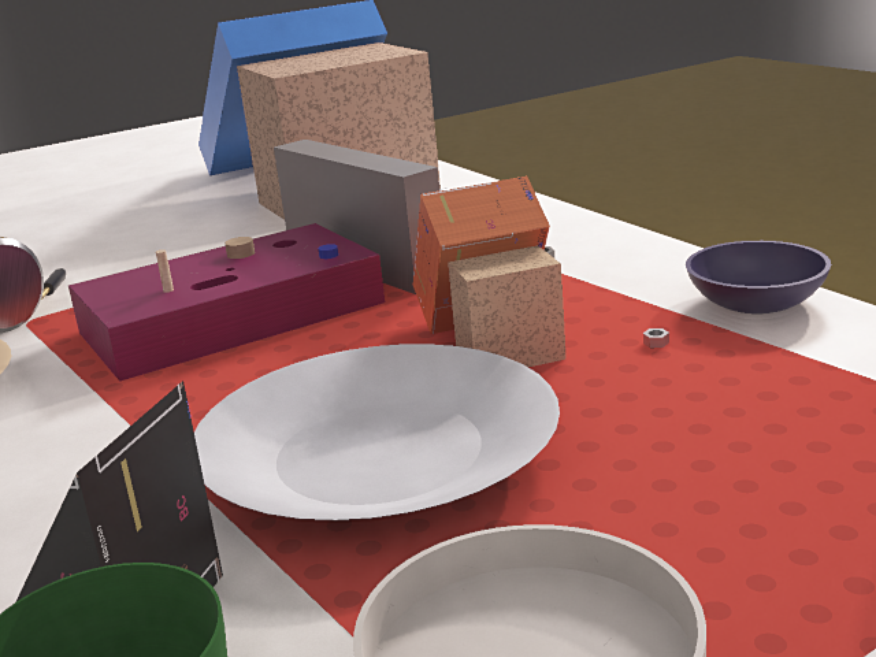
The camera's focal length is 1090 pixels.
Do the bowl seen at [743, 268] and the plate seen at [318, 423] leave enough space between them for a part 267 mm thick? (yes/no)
No
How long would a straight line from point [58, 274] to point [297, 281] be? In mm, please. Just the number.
244
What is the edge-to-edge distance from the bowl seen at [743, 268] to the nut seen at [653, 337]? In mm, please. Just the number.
41
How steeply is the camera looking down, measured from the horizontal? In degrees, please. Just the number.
22
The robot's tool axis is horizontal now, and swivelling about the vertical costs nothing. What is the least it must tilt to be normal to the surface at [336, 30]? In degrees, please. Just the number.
41
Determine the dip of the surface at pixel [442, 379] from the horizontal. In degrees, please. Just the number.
26
